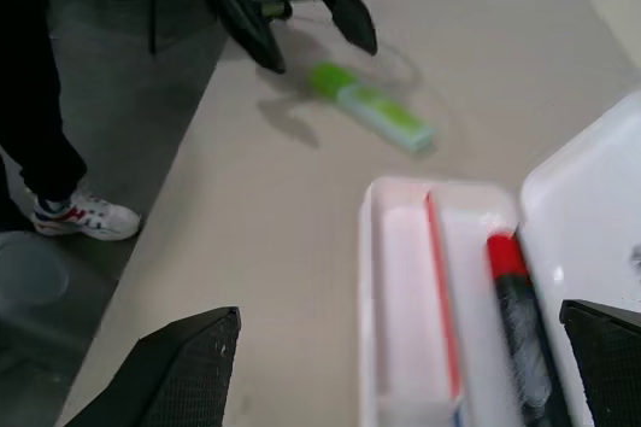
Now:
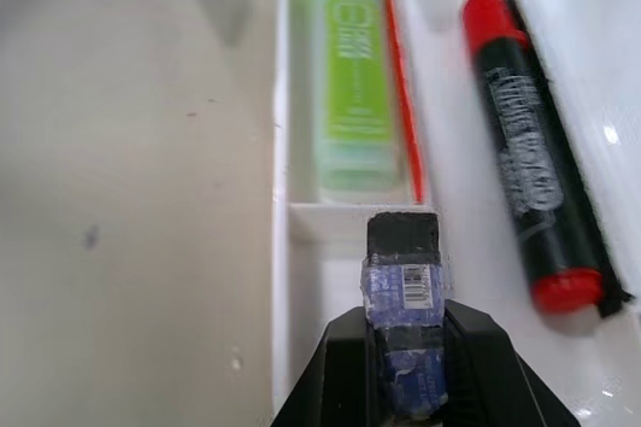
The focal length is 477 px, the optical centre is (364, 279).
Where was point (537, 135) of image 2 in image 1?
[533, 349]
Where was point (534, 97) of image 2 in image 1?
[532, 320]
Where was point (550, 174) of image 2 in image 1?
[541, 377]
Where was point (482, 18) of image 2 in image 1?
[499, 256]
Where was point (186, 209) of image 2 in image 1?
[301, 386]
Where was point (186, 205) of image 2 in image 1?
[300, 383]
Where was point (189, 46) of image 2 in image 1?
[298, 260]
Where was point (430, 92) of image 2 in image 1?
[463, 302]
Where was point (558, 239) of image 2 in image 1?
[546, 426]
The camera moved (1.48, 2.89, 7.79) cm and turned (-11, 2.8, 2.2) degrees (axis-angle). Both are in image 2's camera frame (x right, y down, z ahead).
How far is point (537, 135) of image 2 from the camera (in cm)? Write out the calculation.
Same point in image 1: (533, 349)
Lens distortion: small
With the camera's turn undone = (533, 349) rotated by (11, -2.8, -2.2) degrees = (507, 251)
Disparity in y = 251 - 135 = 116 px
Pixels from centre = 251 - 279 = -28 px
Depth = (focal length * move down - pixels from centre * move ahead) / disparity = (477 * 2.89 - (-28) * 7.79) / 116 = (1378.53 - (-218.12)) / 116 = 1596.65 / 116 = 13.8 cm
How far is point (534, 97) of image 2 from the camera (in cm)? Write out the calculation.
Same point in image 1: (532, 320)
Lens distortion: small
With the camera's turn undone = (532, 320) rotated by (11, -2.8, -2.2) degrees = (506, 222)
Disparity in y = 222 - 97 = 125 px
Pixels from centre = 222 - 279 = -57 px
Depth = (focal length * move down - pixels from centre * move ahead) / disparity = (477 * 2.89 - (-57) * 7.79) / 125 = (1378.53 - (-444.03)) / 125 = 1822.56 / 125 = 14.6 cm
